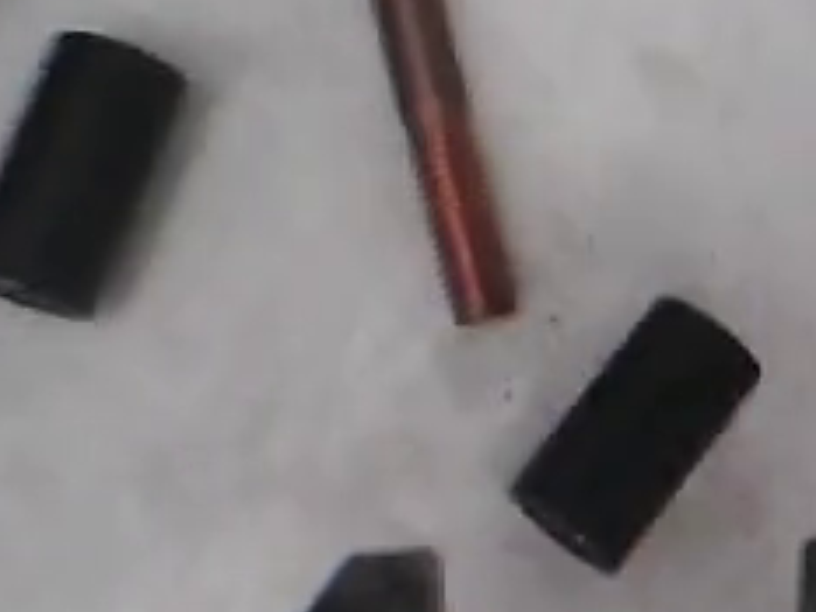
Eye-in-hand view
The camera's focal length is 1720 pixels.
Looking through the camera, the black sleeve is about 19cm away.
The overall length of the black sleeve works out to 3cm.
